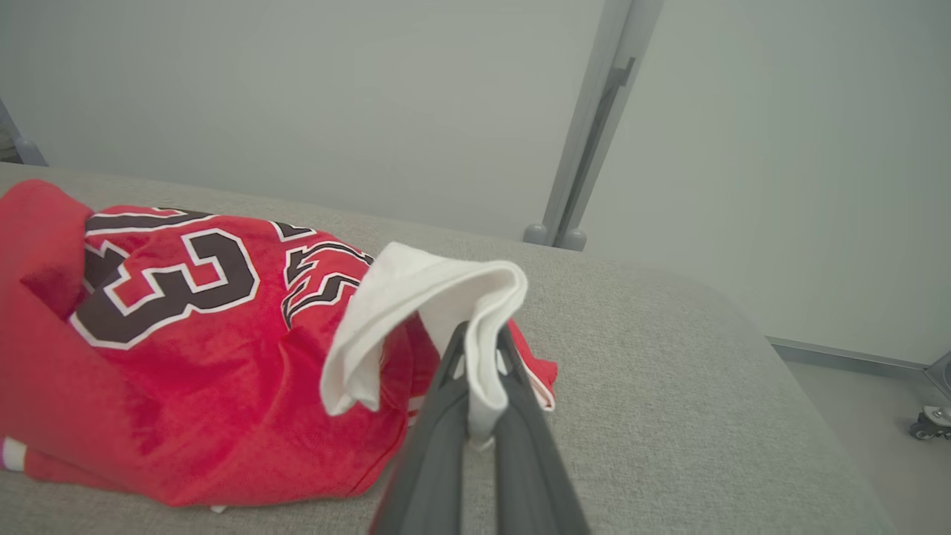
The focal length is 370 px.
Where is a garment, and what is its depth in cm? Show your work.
Pixel: (173, 307)
Edges: (180, 505), (230, 216)
Size in the image = √((230 − 180)² + (505 − 216)²) = 293 px
Actual size ≈ 13.4 cm
Depth = focal length × actual size ÷ size in the image = 370 × 13.4 ÷ 293 = 16.9 cm
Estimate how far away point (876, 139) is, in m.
0.496
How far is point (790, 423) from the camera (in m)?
0.230
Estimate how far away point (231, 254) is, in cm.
19.1
